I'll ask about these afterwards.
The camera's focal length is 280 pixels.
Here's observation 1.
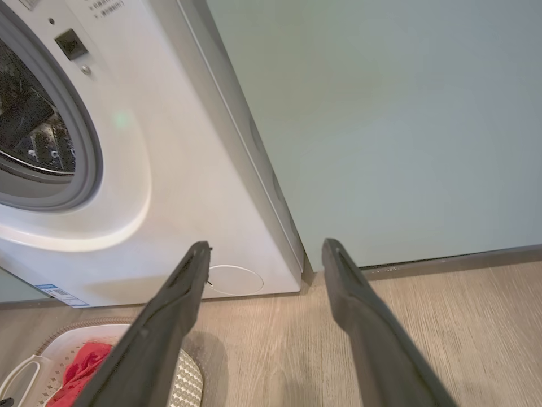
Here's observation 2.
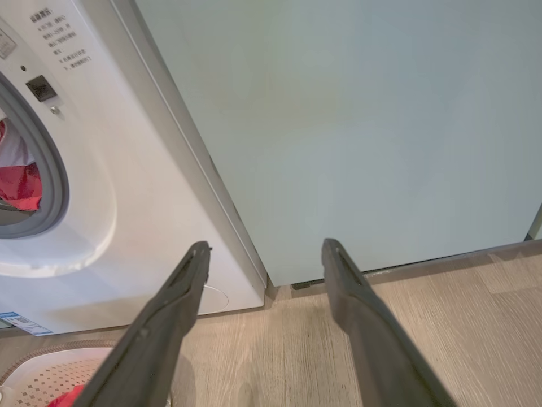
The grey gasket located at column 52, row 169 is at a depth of 329mm.
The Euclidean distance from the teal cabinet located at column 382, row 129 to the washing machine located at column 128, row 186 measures 300mm.
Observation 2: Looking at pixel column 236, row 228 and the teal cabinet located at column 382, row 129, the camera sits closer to the teal cabinet located at column 382, row 129.
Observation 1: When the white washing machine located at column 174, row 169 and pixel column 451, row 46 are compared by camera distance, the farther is the white washing machine located at column 174, row 169.
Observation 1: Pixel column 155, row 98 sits 252mm from the camera.
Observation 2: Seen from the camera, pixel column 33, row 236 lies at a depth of 419mm.
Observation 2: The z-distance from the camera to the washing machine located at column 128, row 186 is 327mm.
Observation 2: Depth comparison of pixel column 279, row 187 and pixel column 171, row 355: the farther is pixel column 279, row 187.
